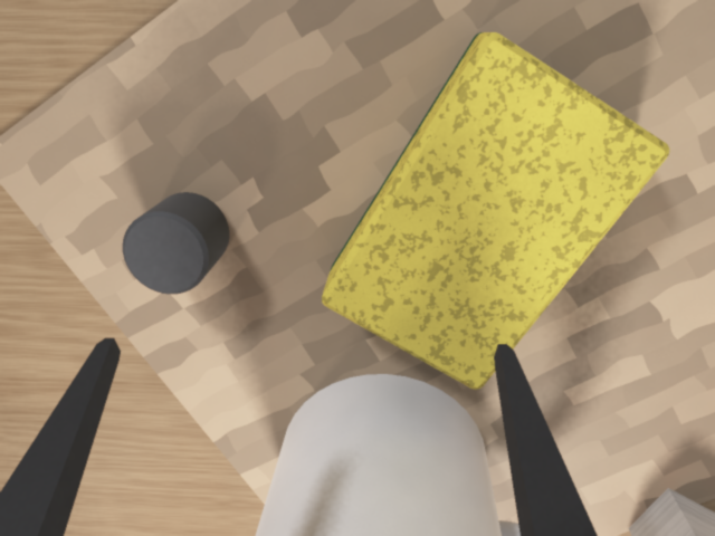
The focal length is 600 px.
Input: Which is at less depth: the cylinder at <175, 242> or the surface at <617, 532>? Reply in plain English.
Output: Out of the cylinder at <175, 242> and the surface at <617, 532>, closest to the camera is the cylinder at <175, 242>.
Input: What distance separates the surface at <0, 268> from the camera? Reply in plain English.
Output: Looking through the camera, the surface at <0, 268> is about 229 mm away.
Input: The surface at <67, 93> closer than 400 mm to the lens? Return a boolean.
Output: true
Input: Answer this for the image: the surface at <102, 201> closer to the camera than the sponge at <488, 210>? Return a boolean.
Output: false
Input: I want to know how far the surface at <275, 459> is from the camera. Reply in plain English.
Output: The surface at <275, 459> is at a depth of 251 mm.
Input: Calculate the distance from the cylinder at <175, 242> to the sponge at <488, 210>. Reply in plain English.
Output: The sponge at <488, 210> lies at a distance from the cylinder at <175, 242> of about 96 mm.
